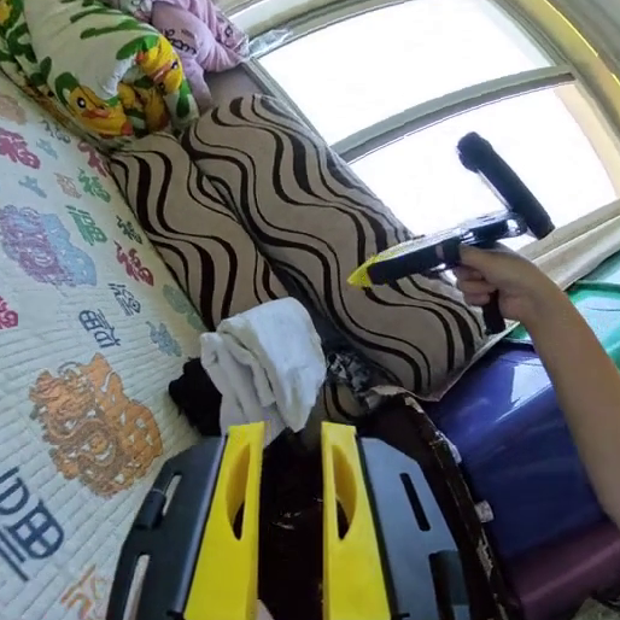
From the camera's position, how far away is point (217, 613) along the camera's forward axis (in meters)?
0.04

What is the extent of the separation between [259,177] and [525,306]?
1.943 ft

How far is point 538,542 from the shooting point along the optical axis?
41.0 centimetres

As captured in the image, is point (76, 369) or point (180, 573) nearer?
point (180, 573)

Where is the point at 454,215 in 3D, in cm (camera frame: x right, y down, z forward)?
(48.4, -34.5, 111.7)

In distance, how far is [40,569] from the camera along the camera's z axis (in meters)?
0.12

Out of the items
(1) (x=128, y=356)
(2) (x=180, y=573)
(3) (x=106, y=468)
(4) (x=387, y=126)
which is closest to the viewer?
(2) (x=180, y=573)

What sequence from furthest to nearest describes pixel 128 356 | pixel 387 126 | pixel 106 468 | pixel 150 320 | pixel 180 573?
1. pixel 387 126
2. pixel 150 320
3. pixel 128 356
4. pixel 106 468
5. pixel 180 573

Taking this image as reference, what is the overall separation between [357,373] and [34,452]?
0.63m

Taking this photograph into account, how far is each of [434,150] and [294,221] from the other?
0.73 m

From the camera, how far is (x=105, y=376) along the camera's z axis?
1.048 feet

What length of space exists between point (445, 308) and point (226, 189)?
523 millimetres

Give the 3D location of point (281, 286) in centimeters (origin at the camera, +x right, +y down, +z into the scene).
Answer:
(-5.8, -5.0, 71.2)

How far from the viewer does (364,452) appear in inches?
3.75

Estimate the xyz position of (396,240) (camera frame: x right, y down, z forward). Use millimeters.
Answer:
(181, -152, 719)

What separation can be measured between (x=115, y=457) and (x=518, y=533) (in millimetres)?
606

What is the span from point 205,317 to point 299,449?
13.02 inches

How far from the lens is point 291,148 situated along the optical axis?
749mm

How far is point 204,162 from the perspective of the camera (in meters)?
0.74

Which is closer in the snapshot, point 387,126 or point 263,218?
point 263,218

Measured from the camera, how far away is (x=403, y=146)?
1116mm

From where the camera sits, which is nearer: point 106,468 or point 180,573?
point 180,573

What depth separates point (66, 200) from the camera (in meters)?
0.46
